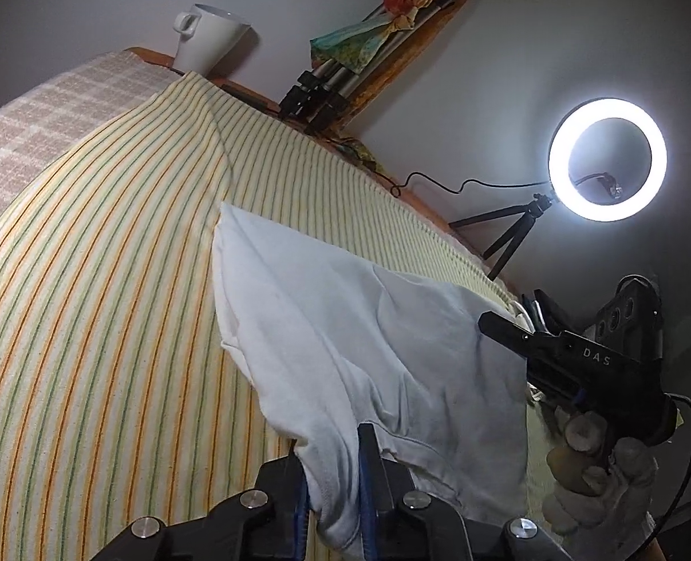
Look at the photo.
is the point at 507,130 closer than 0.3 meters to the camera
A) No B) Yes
A) No
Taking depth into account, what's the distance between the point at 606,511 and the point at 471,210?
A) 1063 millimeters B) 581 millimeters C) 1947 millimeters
B) 581 millimeters
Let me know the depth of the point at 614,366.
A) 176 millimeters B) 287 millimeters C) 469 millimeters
A) 176 millimeters
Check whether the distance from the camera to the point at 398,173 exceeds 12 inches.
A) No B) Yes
B) Yes
